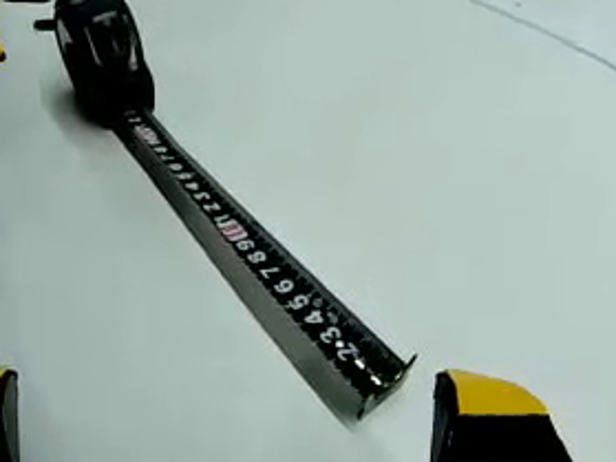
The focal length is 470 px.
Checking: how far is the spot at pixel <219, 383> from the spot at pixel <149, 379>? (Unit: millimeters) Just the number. 28
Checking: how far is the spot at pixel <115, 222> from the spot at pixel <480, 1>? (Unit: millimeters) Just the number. 416
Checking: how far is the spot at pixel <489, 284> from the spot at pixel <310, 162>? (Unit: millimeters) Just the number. 118
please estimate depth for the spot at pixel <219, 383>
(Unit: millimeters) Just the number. 176
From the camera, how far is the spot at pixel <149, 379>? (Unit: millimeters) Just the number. 175
